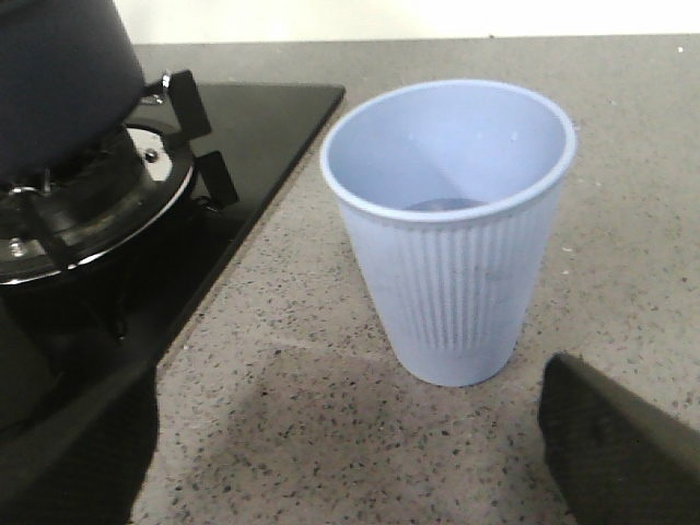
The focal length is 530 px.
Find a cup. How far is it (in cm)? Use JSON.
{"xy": [443, 170], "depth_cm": 22.0}
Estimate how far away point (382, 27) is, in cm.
50.5
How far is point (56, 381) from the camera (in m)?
0.259
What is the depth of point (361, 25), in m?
0.512
